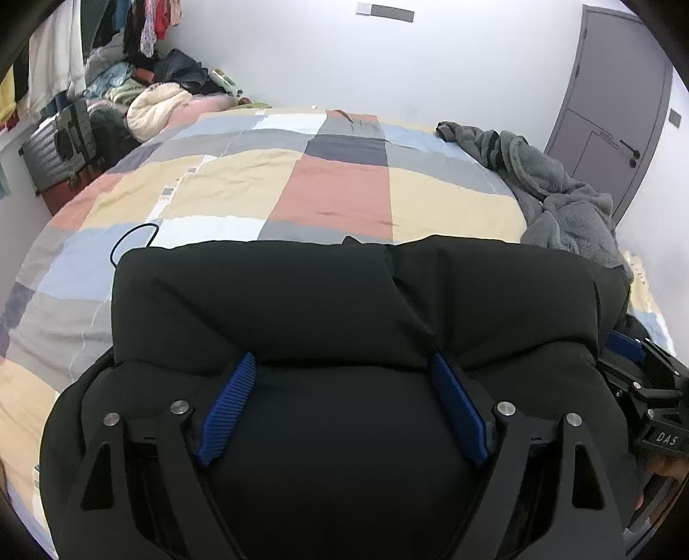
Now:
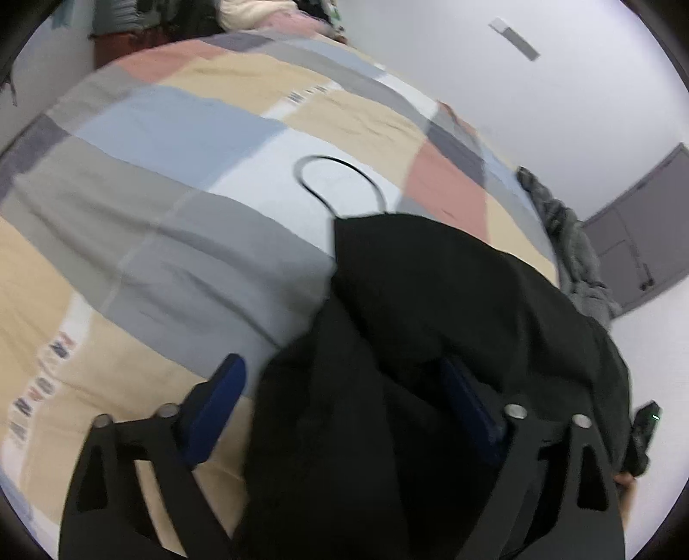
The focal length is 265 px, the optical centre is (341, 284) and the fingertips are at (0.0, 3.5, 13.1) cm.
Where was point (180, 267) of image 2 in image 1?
[97, 356]
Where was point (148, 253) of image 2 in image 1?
[81, 354]
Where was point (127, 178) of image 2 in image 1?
[68, 310]
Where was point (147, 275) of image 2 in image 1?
[83, 368]
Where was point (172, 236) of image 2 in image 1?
[91, 338]
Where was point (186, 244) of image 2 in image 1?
[99, 341]
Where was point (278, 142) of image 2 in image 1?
[156, 237]
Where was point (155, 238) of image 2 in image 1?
[85, 343]
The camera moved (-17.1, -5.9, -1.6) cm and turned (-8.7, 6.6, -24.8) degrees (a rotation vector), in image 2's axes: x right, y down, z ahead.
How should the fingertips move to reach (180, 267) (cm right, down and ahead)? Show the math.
Same point in image 1: (97, 356)
Lens distortion: too large to triangulate
Estimated depth ≈ 17.5 cm
Right of the camera ≈ -12.2 cm
Down from the camera ≈ -1.3 cm
From the fingertips = (right, down, depth) − fingertips = (-12.2, -1.3, 17.5) − (0.0, 3.5, 13.1) = (-12.2, -4.8, 4.4) cm
Between the fingers? no
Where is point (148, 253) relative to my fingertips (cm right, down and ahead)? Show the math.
Same point in image 1: (81, 354)
Lens distortion: too large to triangulate
Estimated depth ≈ 16.7 cm
Right of the camera ≈ -15.1 cm
Down from the camera ≈ -2.4 cm
From the fingertips = (right, down, depth) − fingertips = (-15.1, -2.4, 16.7) − (0.0, 3.5, 13.1) = (-15.1, -5.9, 3.6) cm
Between the fingers? no
